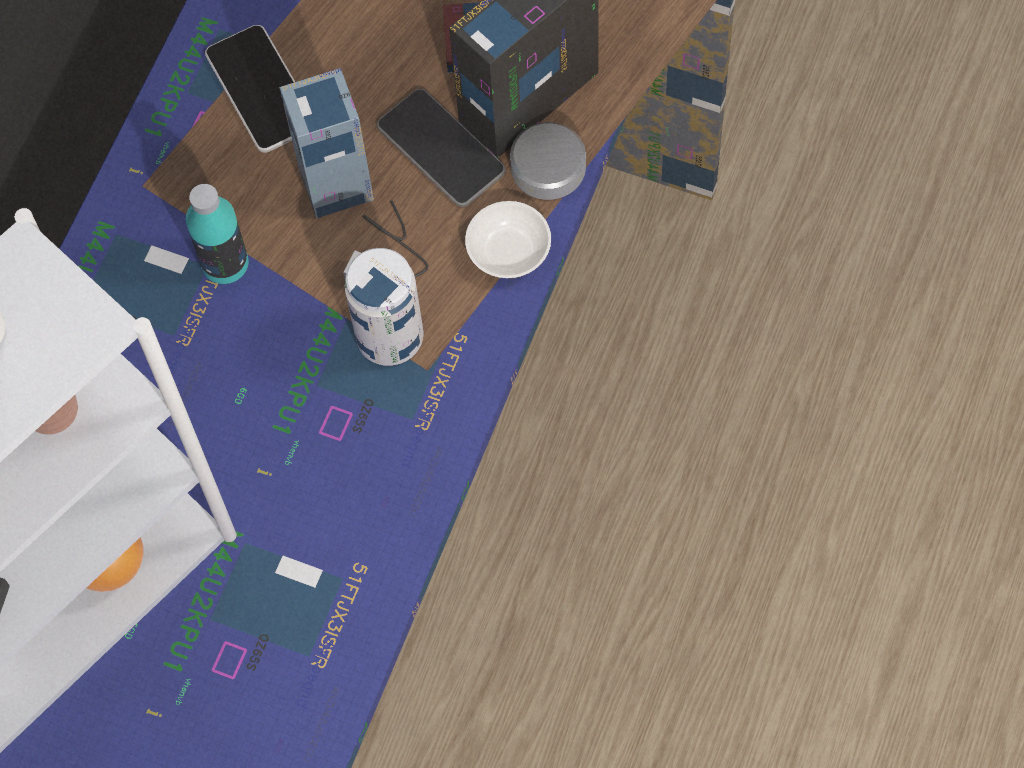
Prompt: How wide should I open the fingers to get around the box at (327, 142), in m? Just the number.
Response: 0.07

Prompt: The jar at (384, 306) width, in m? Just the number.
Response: 0.07

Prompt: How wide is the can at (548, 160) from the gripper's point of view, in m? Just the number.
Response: 0.08

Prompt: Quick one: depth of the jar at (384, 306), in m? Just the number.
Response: 2.51

